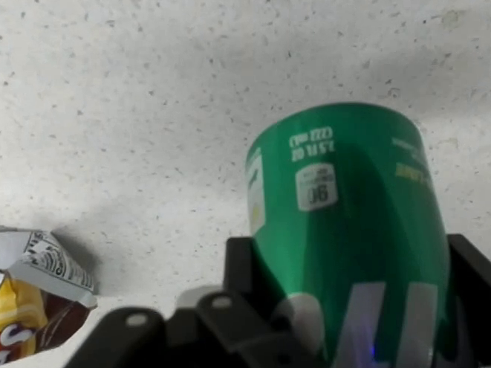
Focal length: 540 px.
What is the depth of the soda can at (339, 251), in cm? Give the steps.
True size ≈ 4.8 cm
Endpoints: (266, 270), (442, 225)
Apparent size = √((442 - 266)² + (270 - 225)²) = 182 px
Distance = focal length × true size / apparent size = 540 × 4.8 / 182 = 14.2 cm
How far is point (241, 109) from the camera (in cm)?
25.9
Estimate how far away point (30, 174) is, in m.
0.278
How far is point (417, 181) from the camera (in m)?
0.145
